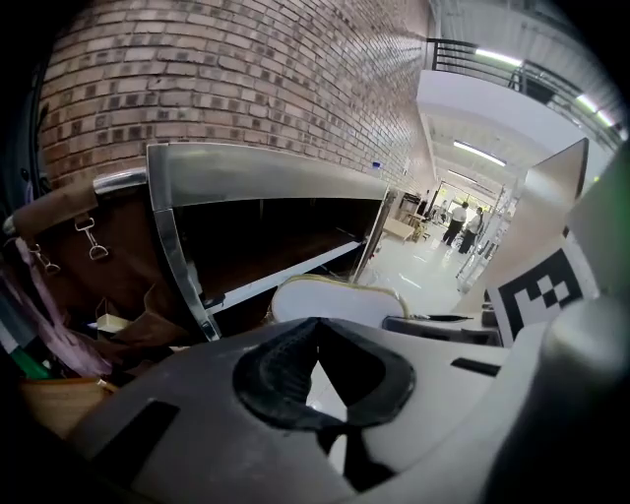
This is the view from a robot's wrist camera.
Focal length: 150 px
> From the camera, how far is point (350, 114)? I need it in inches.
The depth is 34.2 in.
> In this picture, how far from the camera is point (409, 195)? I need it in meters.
It's about 2.881 m away.
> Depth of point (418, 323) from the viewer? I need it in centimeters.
Around 12.0 cm.
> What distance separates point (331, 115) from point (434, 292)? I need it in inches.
Estimated: 98.5 in.
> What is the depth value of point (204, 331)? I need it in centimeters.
It's 26.0 cm away.
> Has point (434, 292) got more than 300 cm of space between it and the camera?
no
